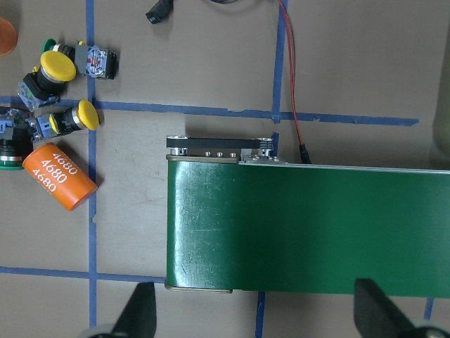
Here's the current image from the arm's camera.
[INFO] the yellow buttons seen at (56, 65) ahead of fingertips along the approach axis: 8.8 inches
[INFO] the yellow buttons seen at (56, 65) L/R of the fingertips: Left
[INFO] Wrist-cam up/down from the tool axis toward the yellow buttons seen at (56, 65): Up
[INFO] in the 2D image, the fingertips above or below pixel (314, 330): Above
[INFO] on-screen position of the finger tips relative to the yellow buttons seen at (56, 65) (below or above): Below
